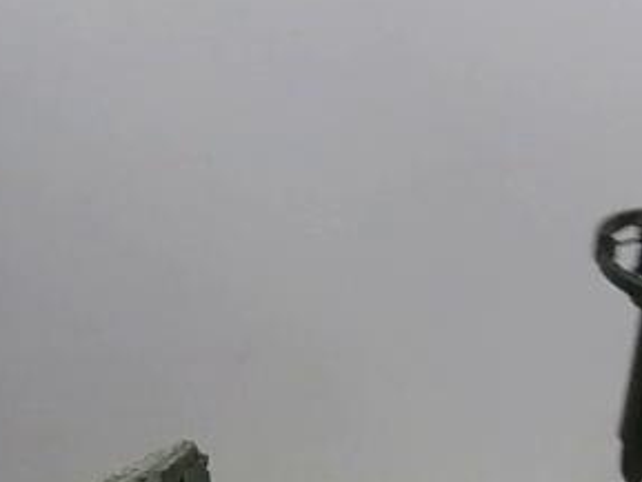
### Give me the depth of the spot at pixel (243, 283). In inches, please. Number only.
27.6

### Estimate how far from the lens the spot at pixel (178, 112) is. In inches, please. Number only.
26.2

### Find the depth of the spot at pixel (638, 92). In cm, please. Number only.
66.7

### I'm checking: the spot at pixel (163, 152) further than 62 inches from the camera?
No.

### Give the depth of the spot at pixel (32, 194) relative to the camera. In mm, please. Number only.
679

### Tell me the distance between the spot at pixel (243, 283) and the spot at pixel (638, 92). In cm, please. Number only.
31.1

